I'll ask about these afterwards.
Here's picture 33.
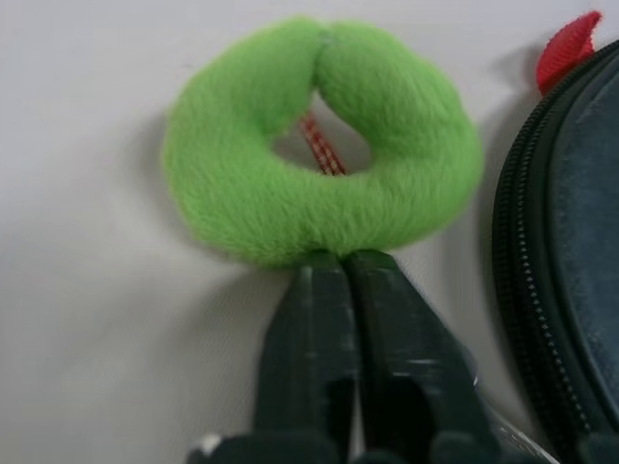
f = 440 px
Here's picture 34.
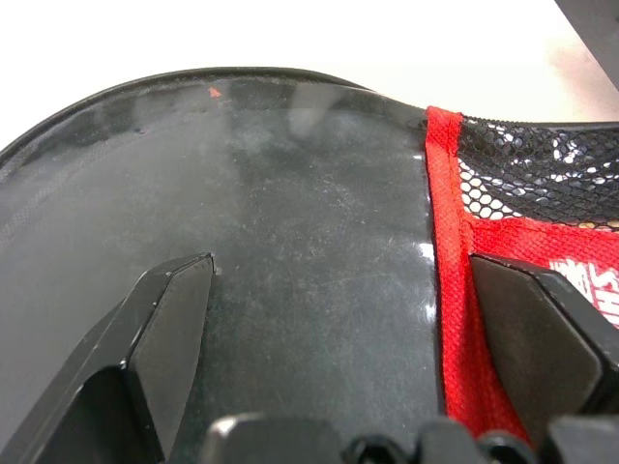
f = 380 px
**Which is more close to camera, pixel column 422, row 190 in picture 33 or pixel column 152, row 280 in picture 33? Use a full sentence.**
Of pixel column 422, row 190 in picture 33 and pixel column 152, row 280 in picture 33, nearest the camera position is pixel column 422, row 190 in picture 33.

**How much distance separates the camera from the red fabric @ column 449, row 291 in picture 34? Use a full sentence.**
Looking through the camera, the red fabric @ column 449, row 291 in picture 34 is about 4.2 inches away.

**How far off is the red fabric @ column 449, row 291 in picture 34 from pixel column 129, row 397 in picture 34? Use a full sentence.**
The distance separating pixel column 129, row 397 in picture 34 and the red fabric @ column 449, row 291 in picture 34 is roughly 3.3 inches.

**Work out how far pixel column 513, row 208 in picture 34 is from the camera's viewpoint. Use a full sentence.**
Looking through the camera, pixel column 513, row 208 in picture 34 is about 4.7 inches away.

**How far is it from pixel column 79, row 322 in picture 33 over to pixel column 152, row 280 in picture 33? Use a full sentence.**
The distance from pixel column 79, row 322 in picture 33 to pixel column 152, row 280 in picture 33 is 0.8 inches.

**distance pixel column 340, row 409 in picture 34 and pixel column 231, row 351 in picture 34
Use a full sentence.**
Pixel column 231, row 351 in picture 34 lies at a distance from pixel column 340, row 409 in picture 34 of about 1.2 inches.

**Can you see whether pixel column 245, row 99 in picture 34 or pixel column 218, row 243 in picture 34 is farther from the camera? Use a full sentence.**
Given pixel column 245, row 99 in picture 34 and pixel column 218, row 243 in picture 34, the farther one from the lens is pixel column 245, row 99 in picture 34.

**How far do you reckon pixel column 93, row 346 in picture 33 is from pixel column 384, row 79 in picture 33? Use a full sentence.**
The straight-line distance between pixel column 93, row 346 in picture 33 and pixel column 384, row 79 in picture 33 is 3.7 inches.

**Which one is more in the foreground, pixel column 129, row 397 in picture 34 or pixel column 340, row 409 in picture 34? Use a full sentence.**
Comparing pixel column 129, row 397 in picture 34 with pixel column 340, row 409 in picture 34, the nearer to the camera is pixel column 129, row 397 in picture 34.

